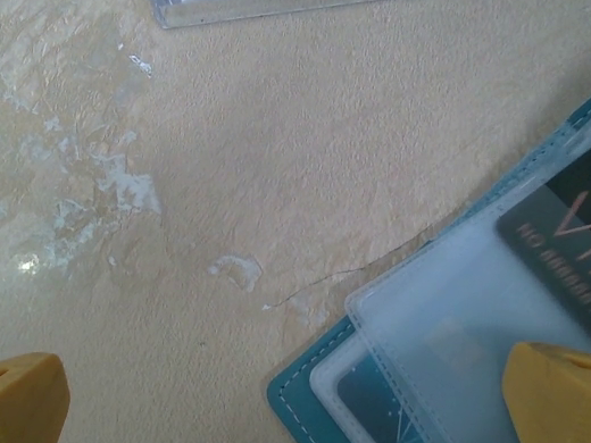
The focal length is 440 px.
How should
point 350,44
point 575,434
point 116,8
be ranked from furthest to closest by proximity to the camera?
point 116,8 > point 350,44 > point 575,434

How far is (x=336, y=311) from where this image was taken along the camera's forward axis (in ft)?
0.385

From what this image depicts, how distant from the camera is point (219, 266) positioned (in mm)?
126

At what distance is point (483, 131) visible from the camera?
4.65 inches

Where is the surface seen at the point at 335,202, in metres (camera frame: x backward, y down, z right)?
(-0.123, -0.005, 0.011)

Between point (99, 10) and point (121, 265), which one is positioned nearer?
point (121, 265)

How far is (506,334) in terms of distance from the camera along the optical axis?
0.106 meters

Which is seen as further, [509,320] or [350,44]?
[350,44]

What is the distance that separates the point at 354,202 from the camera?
12.2 cm

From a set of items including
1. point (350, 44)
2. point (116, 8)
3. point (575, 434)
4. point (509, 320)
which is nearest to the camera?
point (575, 434)

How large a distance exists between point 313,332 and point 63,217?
0.088 m

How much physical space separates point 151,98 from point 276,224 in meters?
0.061

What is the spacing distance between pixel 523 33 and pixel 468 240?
60 mm

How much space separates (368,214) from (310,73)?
4.6 centimetres

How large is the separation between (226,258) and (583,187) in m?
0.091

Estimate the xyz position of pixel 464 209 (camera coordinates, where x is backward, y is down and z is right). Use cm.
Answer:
(-11.5, -0.3, 4.3)

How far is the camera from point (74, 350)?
130 millimetres

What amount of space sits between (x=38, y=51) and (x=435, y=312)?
0.528 feet

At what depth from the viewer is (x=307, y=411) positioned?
11.4 cm

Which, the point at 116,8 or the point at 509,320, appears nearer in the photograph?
the point at 509,320

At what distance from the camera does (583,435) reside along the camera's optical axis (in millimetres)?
72

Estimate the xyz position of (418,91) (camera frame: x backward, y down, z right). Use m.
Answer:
(-0.124, -0.036, 0.034)

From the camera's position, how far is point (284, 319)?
0.392 feet
